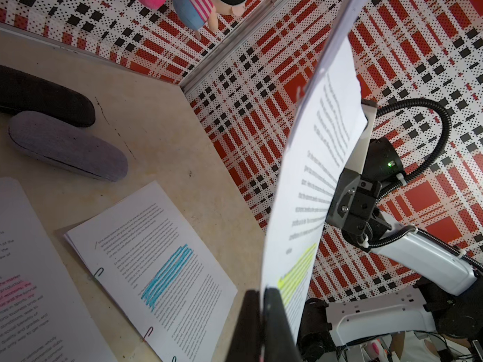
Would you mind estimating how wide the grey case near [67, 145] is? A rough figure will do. approx. 6 centimeters
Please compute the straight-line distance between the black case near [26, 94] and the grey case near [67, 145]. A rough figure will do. approx. 9 centimeters
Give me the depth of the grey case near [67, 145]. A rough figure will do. approx. 35 centimeters
